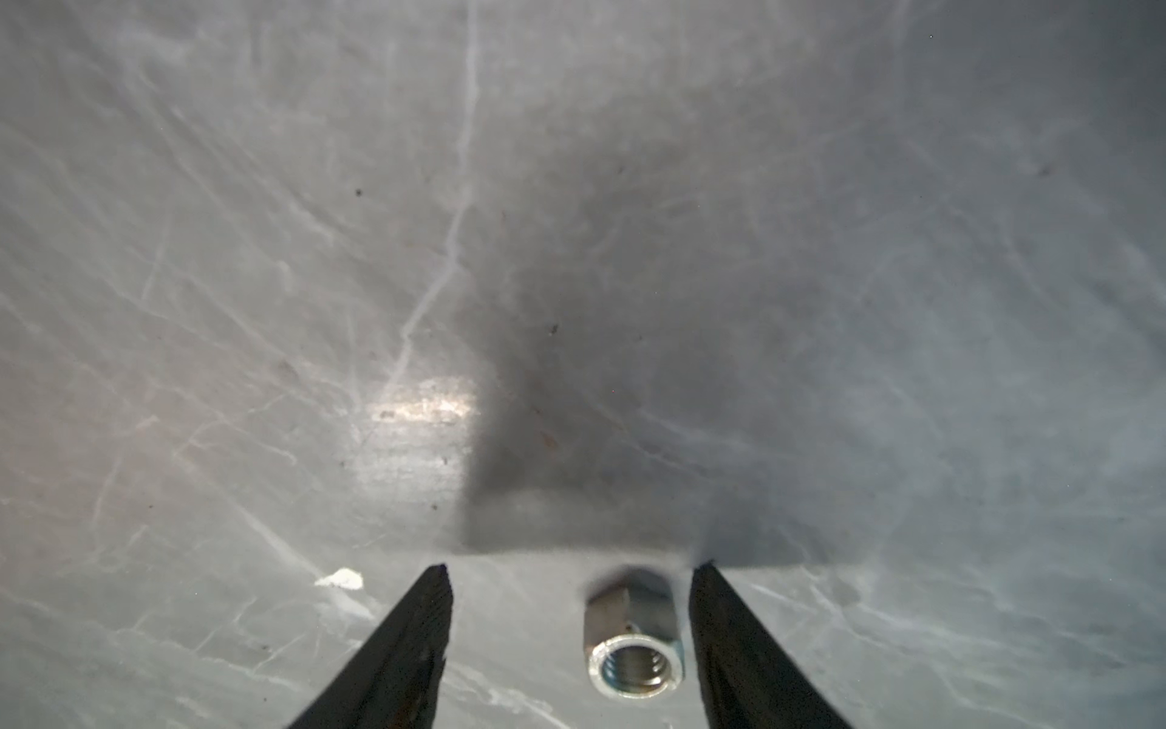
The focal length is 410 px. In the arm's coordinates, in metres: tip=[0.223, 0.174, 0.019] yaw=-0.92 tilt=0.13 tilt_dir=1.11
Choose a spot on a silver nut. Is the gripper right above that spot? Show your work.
Silver nut: pixel (635, 638)
Where the gripper would land: (576, 556)
Gap right in the picture ≈ 0.015 m
Gap up in the picture ≈ -0.012 m
Picture right, in the arm's axes = (cos(yaw), sin(yaw)) = (cos(-0.92), sin(-0.92)) = (0.606, -0.796)
Picture up, in the arm's axes = (-sin(yaw), cos(yaw)) = (0.796, 0.606)
Move = gap right · picture right + gap up · picture up = 0.015 · (0.606, -0.796) + (-0.012) · (0.796, 0.606) = (0.000, -0.019) m
New position = tip + move = (0.223, 0.174) + (0.000, -0.019) = (0.223, 0.155) m
Distance to move = √(0.000² + (-0.019)²) = 0.019 m
Lined up (within 0.02 m)? 0.019 < 0.02, so yes
